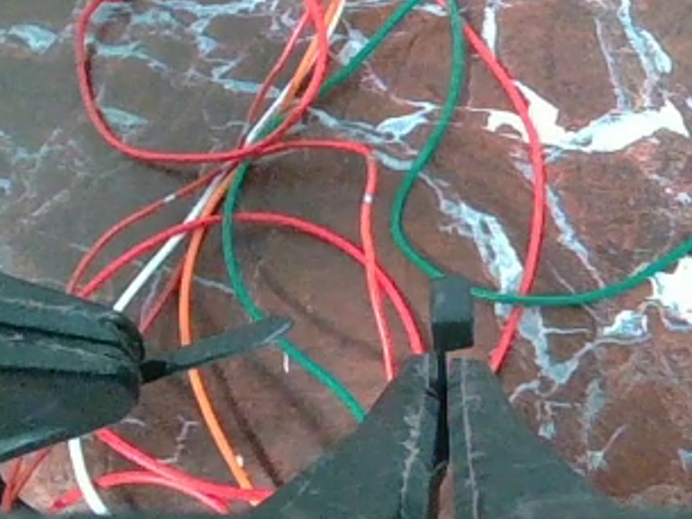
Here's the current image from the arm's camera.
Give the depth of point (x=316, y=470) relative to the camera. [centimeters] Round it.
10cm
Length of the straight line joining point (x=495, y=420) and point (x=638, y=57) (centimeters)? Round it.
11cm
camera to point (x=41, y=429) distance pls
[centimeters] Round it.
12cm
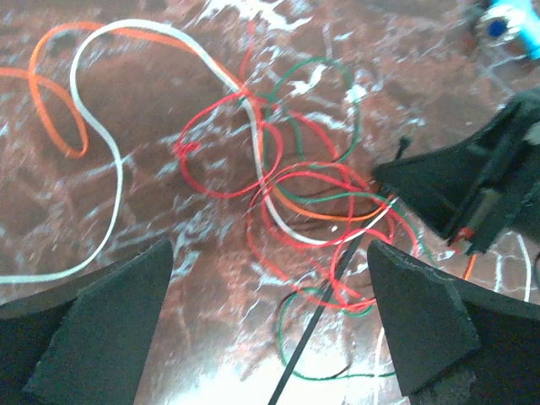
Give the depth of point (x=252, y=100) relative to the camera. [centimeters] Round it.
26cm
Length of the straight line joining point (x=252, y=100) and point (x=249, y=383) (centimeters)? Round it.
21cm
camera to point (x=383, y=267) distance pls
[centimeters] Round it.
13cm
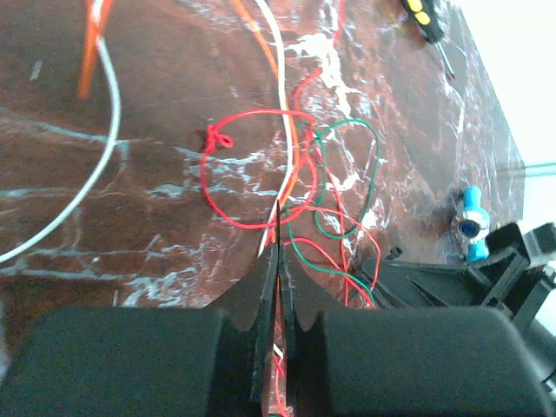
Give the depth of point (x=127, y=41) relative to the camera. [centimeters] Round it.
15cm
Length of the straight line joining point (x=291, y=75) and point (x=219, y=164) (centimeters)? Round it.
8cm
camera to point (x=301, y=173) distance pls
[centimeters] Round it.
22cm
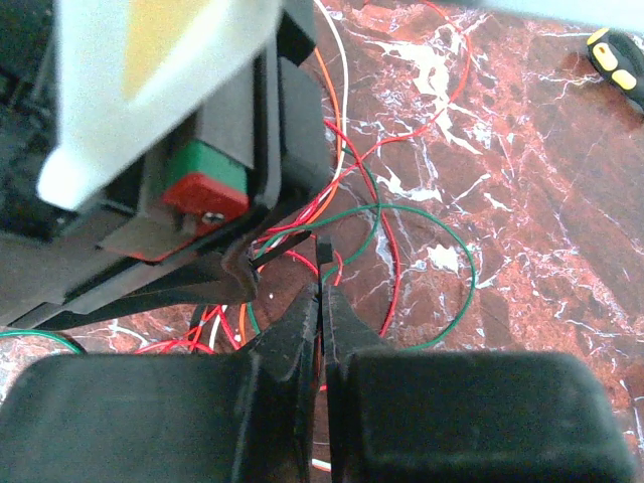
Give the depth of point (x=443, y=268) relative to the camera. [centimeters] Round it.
22cm
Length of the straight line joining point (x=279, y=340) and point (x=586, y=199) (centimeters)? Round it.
27cm
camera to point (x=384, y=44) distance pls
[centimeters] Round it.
25cm
